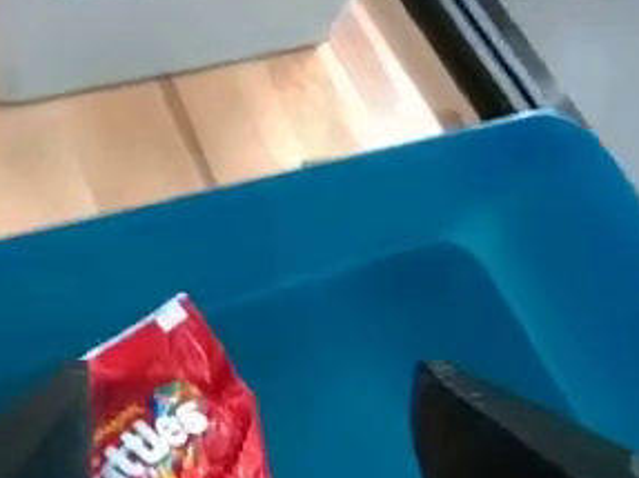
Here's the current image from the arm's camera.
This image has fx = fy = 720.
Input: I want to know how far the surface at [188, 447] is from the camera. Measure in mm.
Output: 208 mm
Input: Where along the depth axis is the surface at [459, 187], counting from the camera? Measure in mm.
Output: 272 mm
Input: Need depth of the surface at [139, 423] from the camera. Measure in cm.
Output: 20.7 cm
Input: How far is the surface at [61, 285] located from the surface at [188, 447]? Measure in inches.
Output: 2.4 in
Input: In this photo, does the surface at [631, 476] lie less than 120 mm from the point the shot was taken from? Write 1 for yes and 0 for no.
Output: 1
